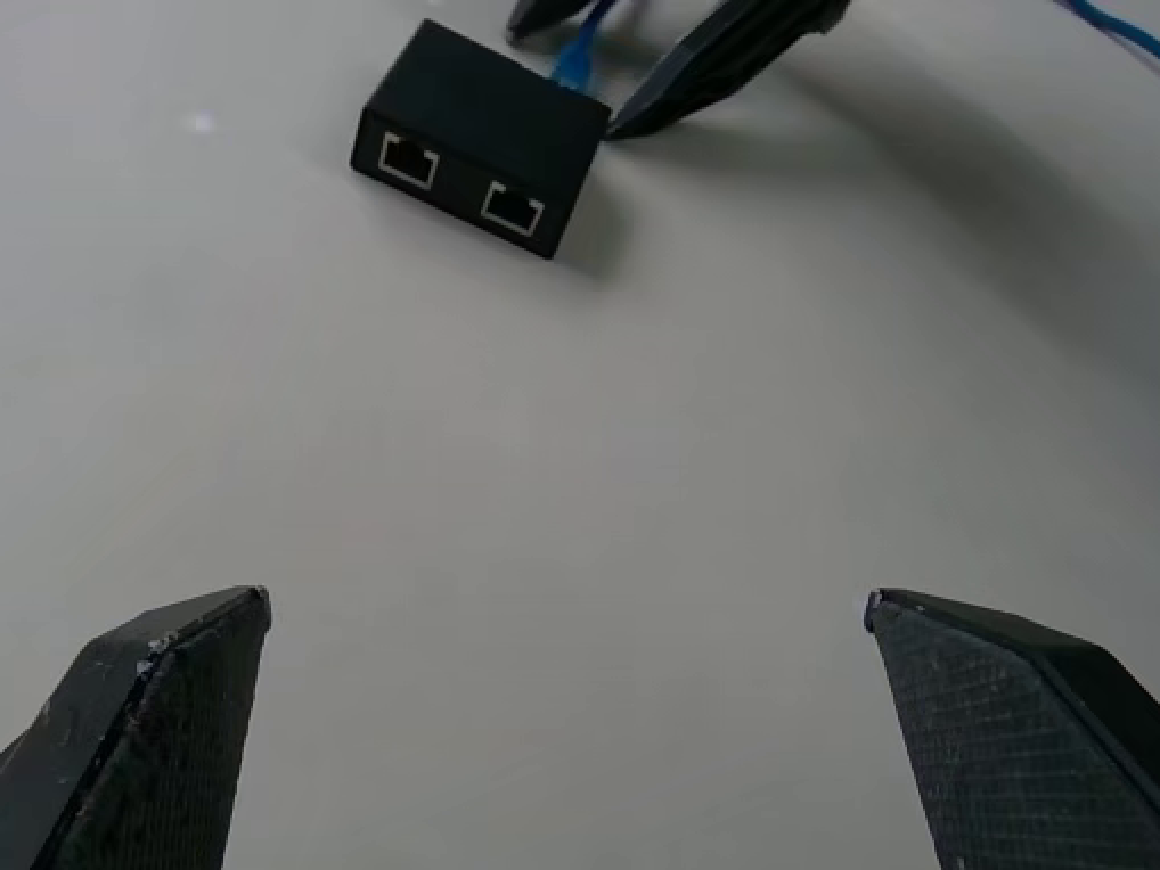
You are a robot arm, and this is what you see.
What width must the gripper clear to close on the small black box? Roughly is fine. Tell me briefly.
The width of the small black box is 2 inches.
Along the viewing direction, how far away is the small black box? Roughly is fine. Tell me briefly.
The small black box has a depth from the camera of 8 inches.
